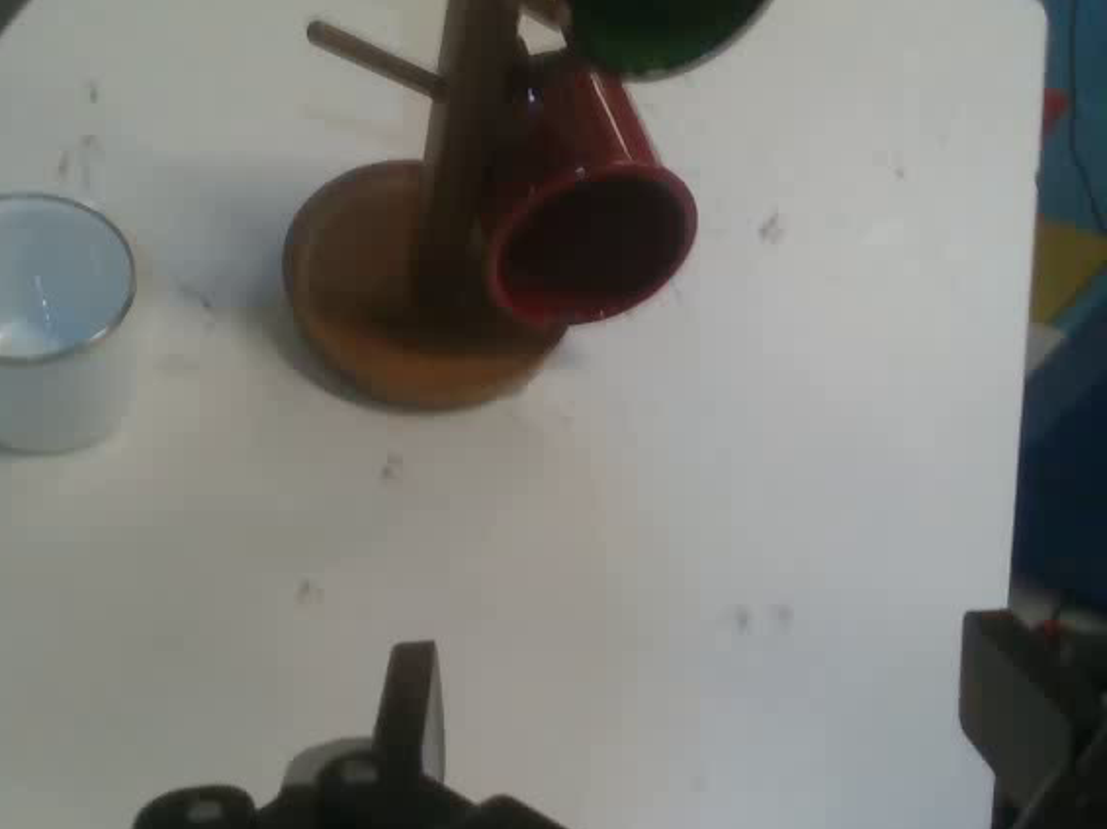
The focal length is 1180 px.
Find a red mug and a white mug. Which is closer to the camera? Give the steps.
Red mug: pixel (591, 223), depth ≈ 58.5 cm
White mug: pixel (22, 282), depth ≈ 53.0 cm
Compare the depths: 53.0 < 58.5
Closer: white mug
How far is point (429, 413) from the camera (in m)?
0.577
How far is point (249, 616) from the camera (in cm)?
51.2
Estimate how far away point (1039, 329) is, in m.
1.434
